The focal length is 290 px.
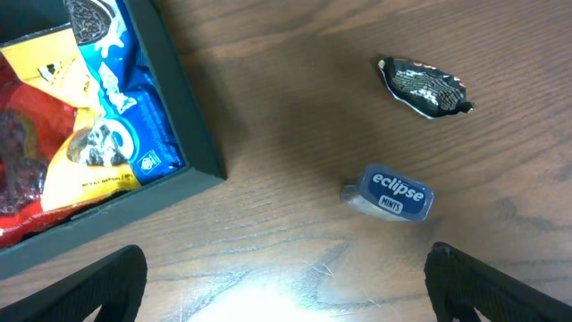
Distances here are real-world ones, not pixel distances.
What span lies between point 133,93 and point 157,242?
12.3cm

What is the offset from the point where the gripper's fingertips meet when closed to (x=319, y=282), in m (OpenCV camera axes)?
(0.029, 0.062, 0.132)

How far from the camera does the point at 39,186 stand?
20.7 centimetres

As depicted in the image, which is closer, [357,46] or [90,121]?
[90,121]

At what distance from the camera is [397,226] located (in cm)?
23.1

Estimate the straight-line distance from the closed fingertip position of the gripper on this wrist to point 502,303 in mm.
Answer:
58

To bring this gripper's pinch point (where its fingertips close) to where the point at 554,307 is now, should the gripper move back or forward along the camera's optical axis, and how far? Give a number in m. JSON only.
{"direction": "back", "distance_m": 0.039}

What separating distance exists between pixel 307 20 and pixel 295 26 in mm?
12

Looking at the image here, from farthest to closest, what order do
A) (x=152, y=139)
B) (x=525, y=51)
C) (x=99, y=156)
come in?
1. (x=525, y=51)
2. (x=99, y=156)
3. (x=152, y=139)

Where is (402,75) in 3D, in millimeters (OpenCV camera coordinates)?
(95, -66, 229)

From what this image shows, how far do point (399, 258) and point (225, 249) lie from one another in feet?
0.453

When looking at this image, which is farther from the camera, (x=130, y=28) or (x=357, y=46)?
(x=357, y=46)

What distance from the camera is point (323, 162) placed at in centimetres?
24.4

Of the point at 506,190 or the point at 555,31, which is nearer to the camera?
the point at 506,190

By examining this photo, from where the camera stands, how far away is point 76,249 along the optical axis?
0.792 ft

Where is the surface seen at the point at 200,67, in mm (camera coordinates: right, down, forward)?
(-76, -84, 265)

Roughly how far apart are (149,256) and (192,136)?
0.111m

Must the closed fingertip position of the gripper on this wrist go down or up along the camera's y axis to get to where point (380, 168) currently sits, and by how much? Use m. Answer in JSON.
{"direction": "up", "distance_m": 0.030}

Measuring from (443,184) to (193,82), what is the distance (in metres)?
0.232

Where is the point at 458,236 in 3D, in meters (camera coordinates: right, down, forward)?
(0.139, 0.061, 0.227)

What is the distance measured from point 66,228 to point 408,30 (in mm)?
302

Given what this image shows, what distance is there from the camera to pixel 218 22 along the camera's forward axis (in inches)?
10.71

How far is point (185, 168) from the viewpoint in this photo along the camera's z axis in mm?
172

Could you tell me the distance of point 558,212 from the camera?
22.6cm

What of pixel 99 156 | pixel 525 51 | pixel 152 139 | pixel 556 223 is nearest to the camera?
pixel 152 139

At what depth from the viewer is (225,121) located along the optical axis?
0.255 metres

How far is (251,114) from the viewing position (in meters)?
0.255
